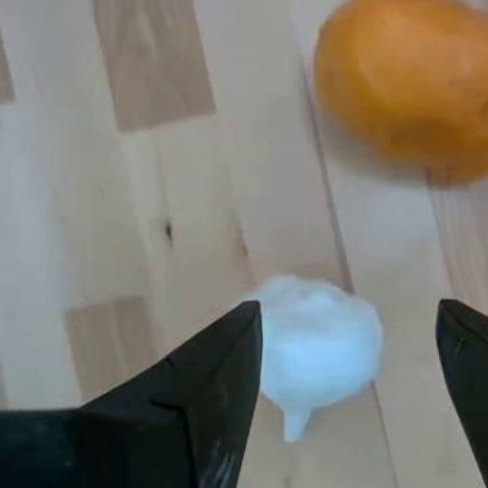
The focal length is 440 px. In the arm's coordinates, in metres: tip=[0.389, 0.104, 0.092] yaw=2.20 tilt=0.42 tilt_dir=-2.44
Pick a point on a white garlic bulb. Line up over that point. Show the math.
White garlic bulb: at (317, 349)
Spot straight below the gripper: (341, 305)
Offset right in the picture ≈ -0.008 m
Offset up in the picture ≈ -0.014 m
Picture right, in the arm's axes = (cos(yaw), sin(yaw)) = (cos(2.20), sin(2.20)) = (-0.589, 0.808)
Picture up, in the arm's axes = (-sin(yaw), cos(yaw)) = (-0.808, -0.589)
Move = offset right * picture right + offset up * picture up = -0.008 * (-0.589, 0.808) + (-0.014) * (-0.808, -0.589) = (0.016, 0.002) m
Goal = tip + move = (0.389, 0.104) + (0.016, 0.002) = (0.405, 0.106) m
Length of the move = sqrt(0.016^2 + 0.002^2) = 0.016 m
Lined up before the move (within 0.02 m)? 0.016 < 0.02, so yes
